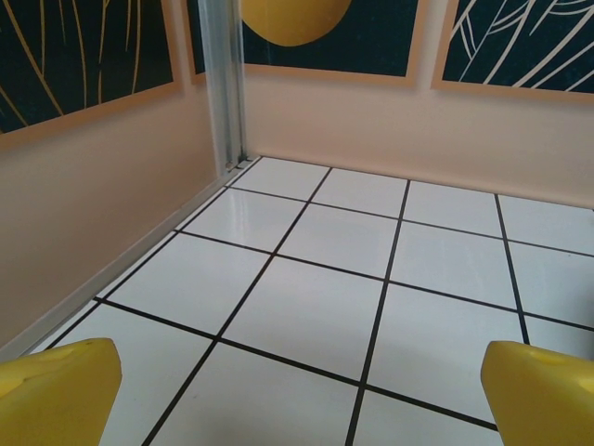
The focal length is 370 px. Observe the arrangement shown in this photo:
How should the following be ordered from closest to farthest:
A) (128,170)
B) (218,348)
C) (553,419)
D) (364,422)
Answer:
(553,419) → (364,422) → (218,348) → (128,170)

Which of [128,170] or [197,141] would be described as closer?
[128,170]

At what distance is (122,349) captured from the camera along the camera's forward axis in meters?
0.238

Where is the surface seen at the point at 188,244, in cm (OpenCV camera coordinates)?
(-9.7, 1.8, 33.6)

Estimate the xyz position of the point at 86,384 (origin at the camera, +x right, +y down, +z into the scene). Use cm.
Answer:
(-4.6, 3.5, 8.0)

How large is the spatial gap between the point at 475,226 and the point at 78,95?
0.389 metres

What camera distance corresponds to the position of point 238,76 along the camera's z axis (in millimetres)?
496

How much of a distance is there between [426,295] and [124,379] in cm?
21.8

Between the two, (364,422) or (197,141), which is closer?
(364,422)

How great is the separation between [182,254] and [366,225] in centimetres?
17.8

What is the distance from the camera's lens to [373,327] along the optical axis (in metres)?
0.257

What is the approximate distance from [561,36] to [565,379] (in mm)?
432

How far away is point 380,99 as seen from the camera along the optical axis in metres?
0.456

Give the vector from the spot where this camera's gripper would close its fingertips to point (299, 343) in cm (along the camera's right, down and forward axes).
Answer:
(0.1, 4.5, 15.1)

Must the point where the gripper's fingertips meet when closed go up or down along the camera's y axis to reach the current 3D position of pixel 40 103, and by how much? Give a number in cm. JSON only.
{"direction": "up", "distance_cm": 12.8}

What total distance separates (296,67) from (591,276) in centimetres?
38.9

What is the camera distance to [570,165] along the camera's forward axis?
16.43 inches

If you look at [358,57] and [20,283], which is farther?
[358,57]

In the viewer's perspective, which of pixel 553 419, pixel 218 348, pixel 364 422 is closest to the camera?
pixel 553 419

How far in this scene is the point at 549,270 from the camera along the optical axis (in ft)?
1.024

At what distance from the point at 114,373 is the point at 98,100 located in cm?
31.1

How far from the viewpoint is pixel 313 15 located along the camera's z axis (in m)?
0.439

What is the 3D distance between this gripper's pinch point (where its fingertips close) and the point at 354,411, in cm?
13.6

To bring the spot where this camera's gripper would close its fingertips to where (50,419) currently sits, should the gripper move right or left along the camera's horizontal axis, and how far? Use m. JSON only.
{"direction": "left", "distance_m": 0.048}

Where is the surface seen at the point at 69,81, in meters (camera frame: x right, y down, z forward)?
(-0.187, -0.119, 0.301)

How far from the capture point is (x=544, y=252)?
33.4 cm

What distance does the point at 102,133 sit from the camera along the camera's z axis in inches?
13.24
